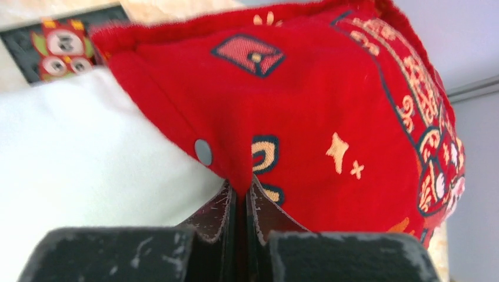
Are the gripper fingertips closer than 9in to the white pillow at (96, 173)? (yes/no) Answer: Yes
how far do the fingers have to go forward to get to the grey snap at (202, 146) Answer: Approx. 0.5in
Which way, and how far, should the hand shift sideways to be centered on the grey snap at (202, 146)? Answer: Left: 0.9in
